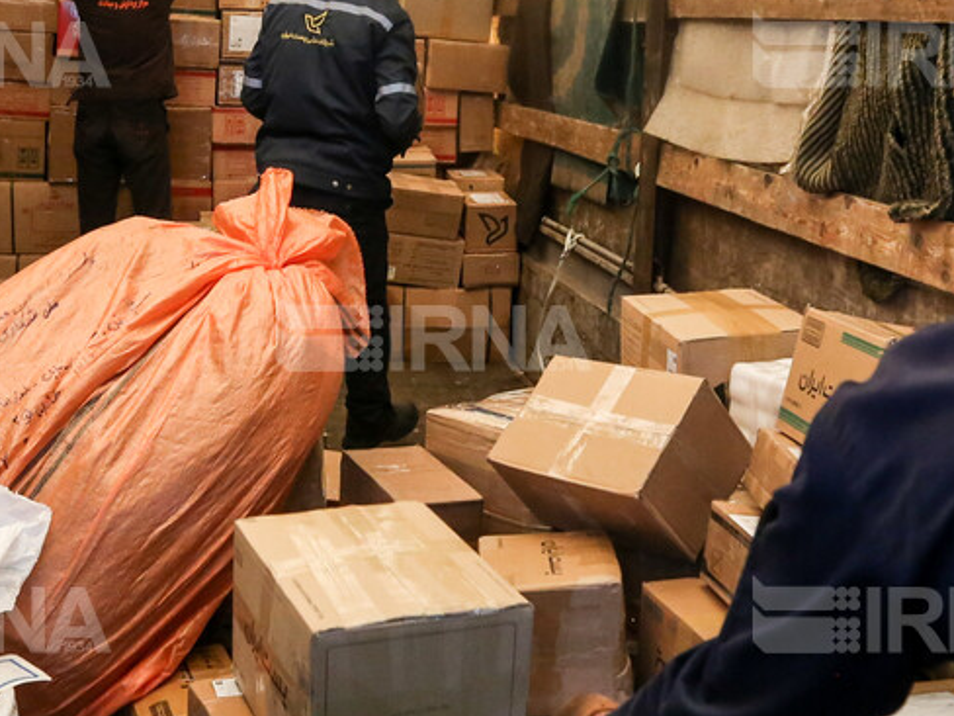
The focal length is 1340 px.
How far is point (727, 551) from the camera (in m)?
2.33
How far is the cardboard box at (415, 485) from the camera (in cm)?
268.4
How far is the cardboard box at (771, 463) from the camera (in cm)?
237.5
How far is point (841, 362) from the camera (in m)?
2.41
